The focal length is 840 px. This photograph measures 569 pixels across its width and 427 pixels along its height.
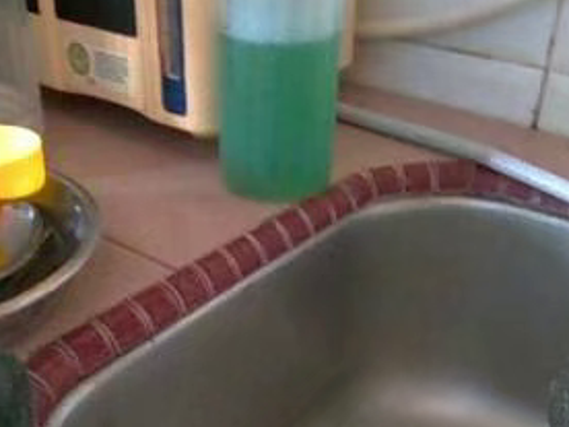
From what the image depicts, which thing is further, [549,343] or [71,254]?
[549,343]

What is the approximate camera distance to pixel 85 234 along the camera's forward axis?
32.4 centimetres

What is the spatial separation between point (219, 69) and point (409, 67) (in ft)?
0.599

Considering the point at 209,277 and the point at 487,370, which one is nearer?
the point at 209,277

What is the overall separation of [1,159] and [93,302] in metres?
0.068

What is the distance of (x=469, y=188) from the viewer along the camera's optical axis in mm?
458

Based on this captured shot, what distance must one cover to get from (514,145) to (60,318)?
293mm

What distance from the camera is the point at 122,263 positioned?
1.196 feet

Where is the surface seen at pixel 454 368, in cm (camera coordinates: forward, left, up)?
(48.1, -9.9, -9.1)

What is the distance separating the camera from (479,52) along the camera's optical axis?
1.717 feet

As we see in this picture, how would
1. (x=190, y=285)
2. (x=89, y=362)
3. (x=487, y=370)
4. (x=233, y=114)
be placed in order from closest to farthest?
(x=89, y=362) < (x=190, y=285) < (x=233, y=114) < (x=487, y=370)

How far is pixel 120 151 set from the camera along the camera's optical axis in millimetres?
468

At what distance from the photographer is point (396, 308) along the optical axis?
0.464 meters

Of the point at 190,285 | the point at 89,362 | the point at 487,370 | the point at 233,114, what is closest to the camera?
the point at 89,362

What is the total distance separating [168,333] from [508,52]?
0.953 ft

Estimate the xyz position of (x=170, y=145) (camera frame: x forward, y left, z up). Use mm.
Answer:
(475, 66, 38)

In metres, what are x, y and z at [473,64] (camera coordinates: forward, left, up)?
(0.529, -0.115, 0.090)

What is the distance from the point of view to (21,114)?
43.3 centimetres

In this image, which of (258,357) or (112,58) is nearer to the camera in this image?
(258,357)

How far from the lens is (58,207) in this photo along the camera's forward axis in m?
0.349

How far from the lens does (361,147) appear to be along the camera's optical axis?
488 millimetres

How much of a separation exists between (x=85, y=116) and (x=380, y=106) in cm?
18.6

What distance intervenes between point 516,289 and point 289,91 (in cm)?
16.8
